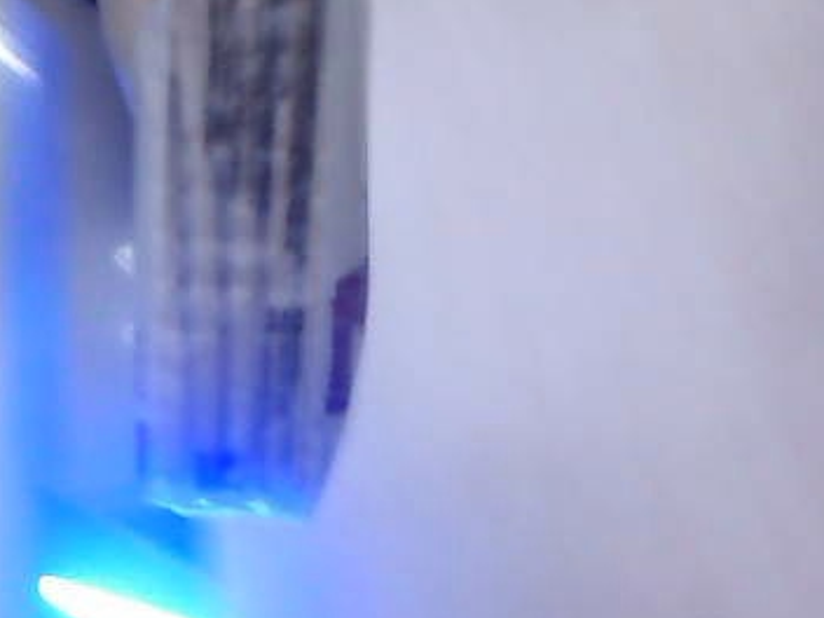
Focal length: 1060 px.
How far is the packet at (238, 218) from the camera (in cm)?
13.4
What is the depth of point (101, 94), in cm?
44.3
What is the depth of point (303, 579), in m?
0.337
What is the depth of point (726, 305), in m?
0.332
